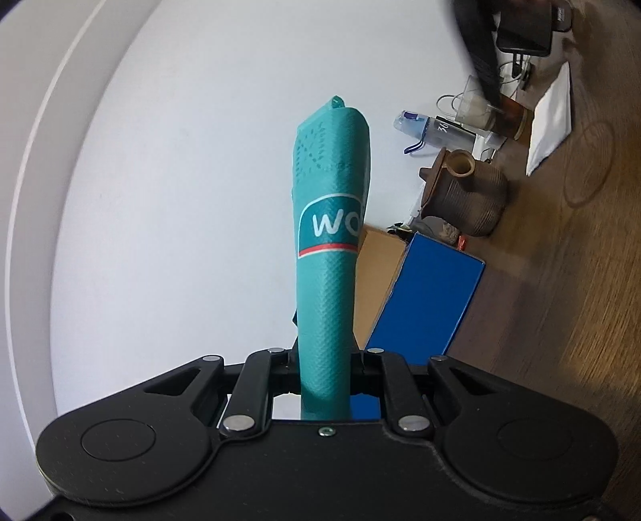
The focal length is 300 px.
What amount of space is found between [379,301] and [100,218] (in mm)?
1199

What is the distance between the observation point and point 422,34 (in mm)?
685

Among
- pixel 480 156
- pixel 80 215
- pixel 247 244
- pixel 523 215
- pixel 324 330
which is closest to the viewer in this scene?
pixel 324 330

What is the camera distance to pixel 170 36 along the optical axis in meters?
0.87

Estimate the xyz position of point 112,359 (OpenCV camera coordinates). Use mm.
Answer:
(-989, 434, 1053)

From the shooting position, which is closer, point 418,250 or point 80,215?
point 418,250

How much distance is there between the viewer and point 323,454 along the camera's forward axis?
49mm

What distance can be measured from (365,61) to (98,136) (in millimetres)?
1196

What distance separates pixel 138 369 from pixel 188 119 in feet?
3.29

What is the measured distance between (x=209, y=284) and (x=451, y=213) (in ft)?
2.48

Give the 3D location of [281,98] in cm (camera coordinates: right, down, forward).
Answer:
(-14.1, -50.8, 80.3)

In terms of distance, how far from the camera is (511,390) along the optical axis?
0.07 m

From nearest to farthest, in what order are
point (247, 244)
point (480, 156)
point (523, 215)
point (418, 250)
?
point (523, 215), point (418, 250), point (480, 156), point (247, 244)

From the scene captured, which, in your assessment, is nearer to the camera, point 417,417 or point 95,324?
point 417,417

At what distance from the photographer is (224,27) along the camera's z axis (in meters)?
0.81

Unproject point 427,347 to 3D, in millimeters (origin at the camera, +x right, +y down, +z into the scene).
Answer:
(131, 108, 369)

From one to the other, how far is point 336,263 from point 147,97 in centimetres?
129.1

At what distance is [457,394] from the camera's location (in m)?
0.07

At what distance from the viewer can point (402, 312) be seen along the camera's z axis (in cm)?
37.4

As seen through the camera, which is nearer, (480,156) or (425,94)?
(480,156)

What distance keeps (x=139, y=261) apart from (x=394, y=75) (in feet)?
3.53

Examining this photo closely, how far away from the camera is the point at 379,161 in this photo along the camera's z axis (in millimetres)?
753

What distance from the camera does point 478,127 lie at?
0.40 meters
